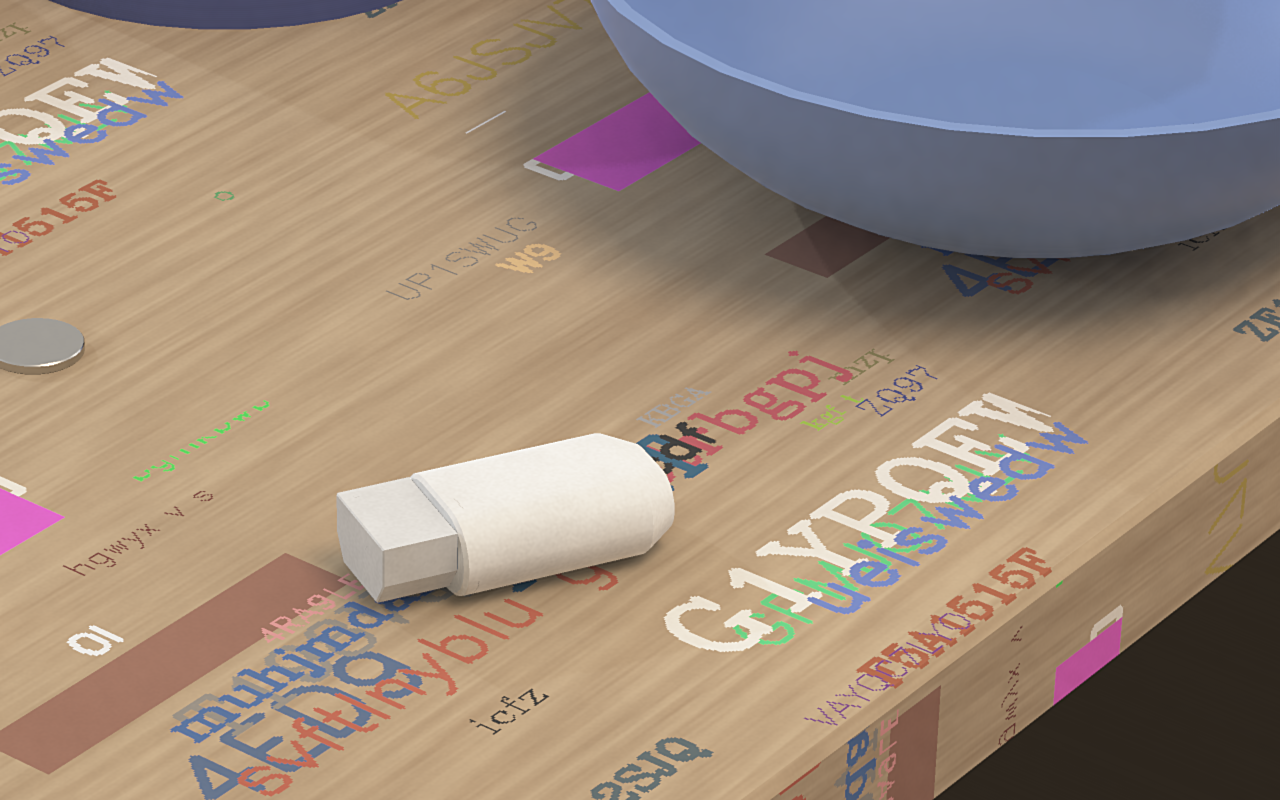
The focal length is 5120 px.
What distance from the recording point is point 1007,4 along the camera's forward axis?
3.494 ft

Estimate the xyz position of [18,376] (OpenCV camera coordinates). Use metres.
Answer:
(-0.114, -0.004, 0.938)

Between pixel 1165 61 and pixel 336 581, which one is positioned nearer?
pixel 336 581

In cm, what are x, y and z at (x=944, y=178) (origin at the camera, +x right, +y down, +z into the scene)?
(5.5, -4.0, 93.2)

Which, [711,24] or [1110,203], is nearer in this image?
[1110,203]

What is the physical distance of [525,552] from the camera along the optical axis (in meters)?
0.87

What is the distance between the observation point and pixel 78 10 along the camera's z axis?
1.07 meters

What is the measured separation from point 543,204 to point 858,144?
91 millimetres

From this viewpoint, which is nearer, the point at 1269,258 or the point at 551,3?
the point at 1269,258

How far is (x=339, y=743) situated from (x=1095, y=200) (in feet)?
0.62

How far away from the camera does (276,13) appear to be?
1.06 meters

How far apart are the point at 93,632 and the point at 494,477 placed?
7.4 centimetres

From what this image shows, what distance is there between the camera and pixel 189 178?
39.65 inches

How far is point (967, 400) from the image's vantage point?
938 mm

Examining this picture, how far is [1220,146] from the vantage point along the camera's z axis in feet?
3.05

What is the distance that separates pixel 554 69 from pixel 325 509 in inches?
7.11

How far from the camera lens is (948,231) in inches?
37.43

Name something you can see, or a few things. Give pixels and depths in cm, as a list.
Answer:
- coin (39, 346): 94.3 cm
